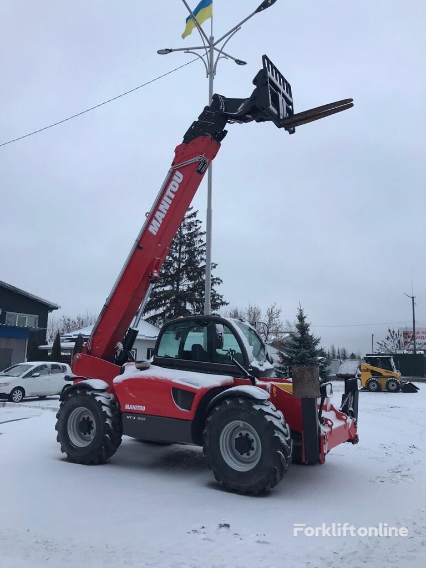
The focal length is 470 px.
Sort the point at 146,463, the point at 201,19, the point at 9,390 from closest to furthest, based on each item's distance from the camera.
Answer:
the point at 146,463 < the point at 201,19 < the point at 9,390

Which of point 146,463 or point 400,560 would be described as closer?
point 400,560

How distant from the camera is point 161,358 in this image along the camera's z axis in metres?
7.48

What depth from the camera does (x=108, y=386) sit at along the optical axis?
7.64 m

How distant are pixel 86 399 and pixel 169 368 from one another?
4.63 feet

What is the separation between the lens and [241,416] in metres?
5.93

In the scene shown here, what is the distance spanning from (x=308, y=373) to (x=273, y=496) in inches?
62.5

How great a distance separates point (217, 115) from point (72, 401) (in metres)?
5.48

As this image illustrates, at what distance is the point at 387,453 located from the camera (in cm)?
833

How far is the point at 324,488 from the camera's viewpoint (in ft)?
20.0

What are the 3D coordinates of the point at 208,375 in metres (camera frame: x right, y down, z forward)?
(-0.07, 1.33, 6.75)

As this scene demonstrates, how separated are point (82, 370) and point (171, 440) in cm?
234

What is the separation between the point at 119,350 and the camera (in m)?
8.12

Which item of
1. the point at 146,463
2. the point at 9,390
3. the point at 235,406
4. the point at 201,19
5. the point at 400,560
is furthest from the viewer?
the point at 9,390

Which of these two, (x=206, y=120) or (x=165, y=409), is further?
(x=206, y=120)

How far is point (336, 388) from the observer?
2925 centimetres

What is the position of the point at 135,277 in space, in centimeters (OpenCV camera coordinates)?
(-138, -11, 823)

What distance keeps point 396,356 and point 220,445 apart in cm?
4250

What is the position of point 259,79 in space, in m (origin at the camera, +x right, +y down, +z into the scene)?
(0.76, -3.37, 7.68)

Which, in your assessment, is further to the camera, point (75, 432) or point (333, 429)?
point (75, 432)

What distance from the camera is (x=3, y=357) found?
91.2ft

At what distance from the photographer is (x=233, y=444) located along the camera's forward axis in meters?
6.04

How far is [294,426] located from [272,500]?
1.09 metres
